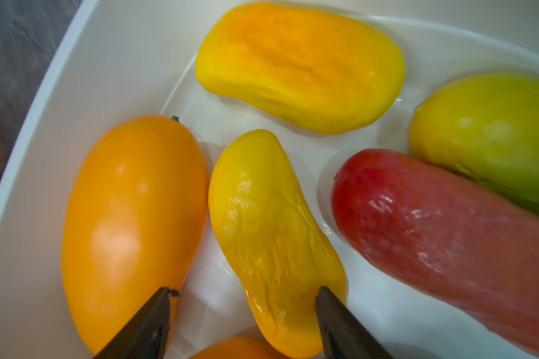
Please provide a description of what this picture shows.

The picture shows several glossy, mango-like fruits in yellow, orange, red and green tones inside a white container, with two dark gripper tips visible at the bottom edge.

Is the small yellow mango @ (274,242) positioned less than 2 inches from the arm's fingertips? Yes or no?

Yes

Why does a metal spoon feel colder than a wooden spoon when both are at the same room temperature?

Metal conducts heat away from the hand more quickly than wood does.

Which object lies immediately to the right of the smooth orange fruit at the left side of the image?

A wrinkled yellow fruit

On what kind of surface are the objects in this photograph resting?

They are resting on the smooth, white inner surface of a container.

